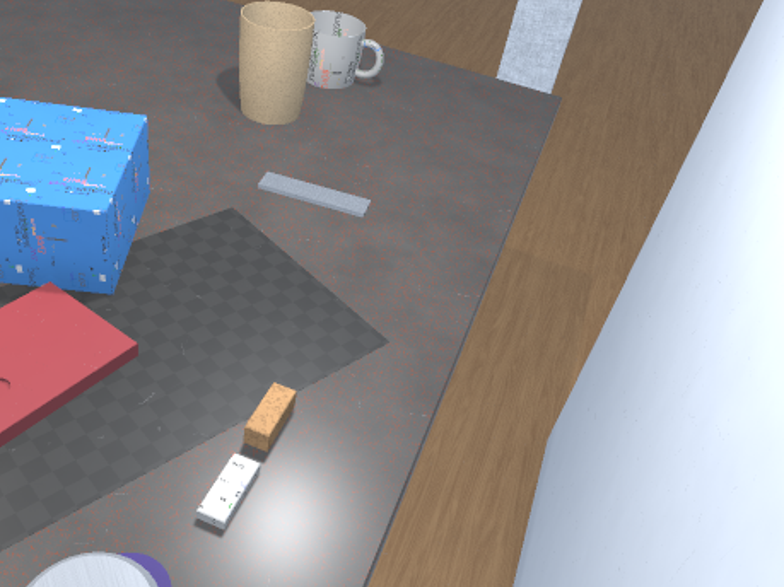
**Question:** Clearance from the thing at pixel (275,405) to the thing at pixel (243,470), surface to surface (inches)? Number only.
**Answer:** 0.7

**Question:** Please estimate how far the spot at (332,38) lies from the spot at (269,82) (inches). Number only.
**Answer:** 5.4

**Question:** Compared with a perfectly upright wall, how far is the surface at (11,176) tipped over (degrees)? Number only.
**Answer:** 90

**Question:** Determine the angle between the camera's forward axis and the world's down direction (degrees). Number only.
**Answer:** 51

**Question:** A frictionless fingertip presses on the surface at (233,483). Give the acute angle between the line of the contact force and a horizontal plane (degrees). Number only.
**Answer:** 89

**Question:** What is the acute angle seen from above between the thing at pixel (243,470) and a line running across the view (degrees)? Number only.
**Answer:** 71

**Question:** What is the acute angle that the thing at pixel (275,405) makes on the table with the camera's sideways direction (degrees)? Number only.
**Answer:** 72

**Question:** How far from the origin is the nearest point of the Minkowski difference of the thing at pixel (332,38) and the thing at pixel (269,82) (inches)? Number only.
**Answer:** 2.1

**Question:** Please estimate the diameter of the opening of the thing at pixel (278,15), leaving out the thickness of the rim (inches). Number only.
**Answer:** 3.2

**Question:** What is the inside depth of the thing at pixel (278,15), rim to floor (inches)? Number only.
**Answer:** 4.6

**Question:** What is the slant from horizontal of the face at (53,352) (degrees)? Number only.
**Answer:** 0

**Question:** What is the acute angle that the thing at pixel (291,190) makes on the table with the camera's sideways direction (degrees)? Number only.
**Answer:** 14

